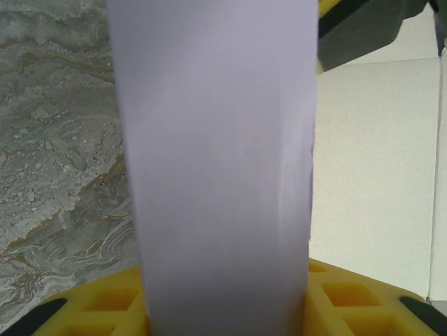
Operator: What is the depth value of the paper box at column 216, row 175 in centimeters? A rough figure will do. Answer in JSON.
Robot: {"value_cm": 5}
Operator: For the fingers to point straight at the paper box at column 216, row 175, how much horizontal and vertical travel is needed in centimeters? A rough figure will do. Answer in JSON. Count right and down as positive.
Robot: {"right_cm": 0, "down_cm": -5}
